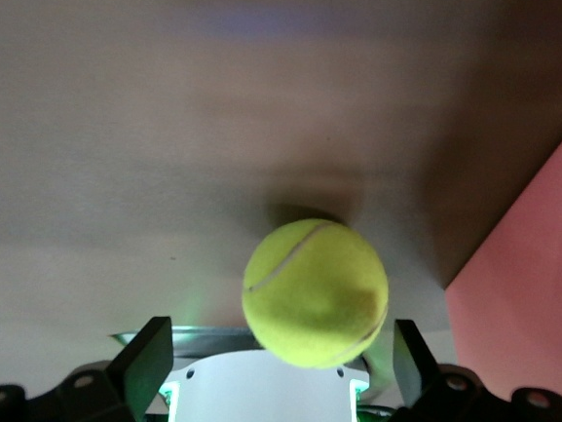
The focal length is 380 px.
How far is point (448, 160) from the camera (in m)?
0.157
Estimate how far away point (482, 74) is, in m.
0.127
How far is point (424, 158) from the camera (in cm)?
15.5
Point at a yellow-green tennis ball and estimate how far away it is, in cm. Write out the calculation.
Location: (316, 287)
Edges: (309, 366), (321, 219)
Apparent size = sqrt((321 - 309)^2 + (366 - 219)^2) = 147 px
Physical size ≈ 6.0 cm
Depth = focal length * physical size / apparent size = 380 * 6.0 / 147 = 15.5 cm
